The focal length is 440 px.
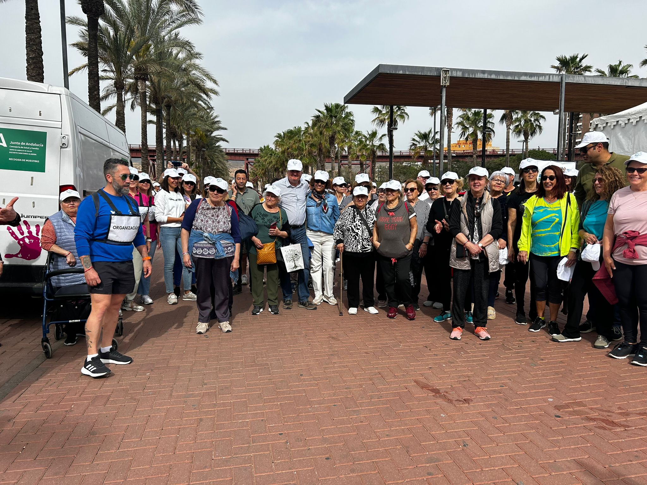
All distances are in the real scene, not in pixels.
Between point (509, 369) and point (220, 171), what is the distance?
2639 inches

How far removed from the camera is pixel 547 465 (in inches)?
111

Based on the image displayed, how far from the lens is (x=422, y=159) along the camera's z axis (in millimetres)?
54156

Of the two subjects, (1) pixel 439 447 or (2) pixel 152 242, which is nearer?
(1) pixel 439 447

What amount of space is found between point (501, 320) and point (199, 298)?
4111 millimetres

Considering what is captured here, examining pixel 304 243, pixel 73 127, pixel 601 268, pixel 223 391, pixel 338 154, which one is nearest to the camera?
pixel 223 391

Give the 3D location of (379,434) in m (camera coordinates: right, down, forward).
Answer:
(0.41, 1.40, 3.20)

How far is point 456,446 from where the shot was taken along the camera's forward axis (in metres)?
3.04

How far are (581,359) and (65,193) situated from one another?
20.0ft

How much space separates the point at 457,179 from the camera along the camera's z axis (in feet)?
20.5

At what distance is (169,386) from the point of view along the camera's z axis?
4.00 m

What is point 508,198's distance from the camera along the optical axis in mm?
6074

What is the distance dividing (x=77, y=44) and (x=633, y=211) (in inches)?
981

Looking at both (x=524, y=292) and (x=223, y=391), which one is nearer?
(x=223, y=391)

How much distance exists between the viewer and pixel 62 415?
3.47 meters

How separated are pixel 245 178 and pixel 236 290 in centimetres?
208

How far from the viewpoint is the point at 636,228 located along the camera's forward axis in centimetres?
436

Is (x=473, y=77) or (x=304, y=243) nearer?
(x=304, y=243)

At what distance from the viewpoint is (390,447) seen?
9.94 feet

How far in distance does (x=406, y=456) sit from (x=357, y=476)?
405mm

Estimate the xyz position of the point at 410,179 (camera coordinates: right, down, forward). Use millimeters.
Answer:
(1451, -1052, 7270)

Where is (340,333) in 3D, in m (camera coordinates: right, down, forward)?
(0.22, 1.16, 5.55)

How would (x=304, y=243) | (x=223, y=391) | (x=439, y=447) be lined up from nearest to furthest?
(x=439, y=447) → (x=223, y=391) → (x=304, y=243)
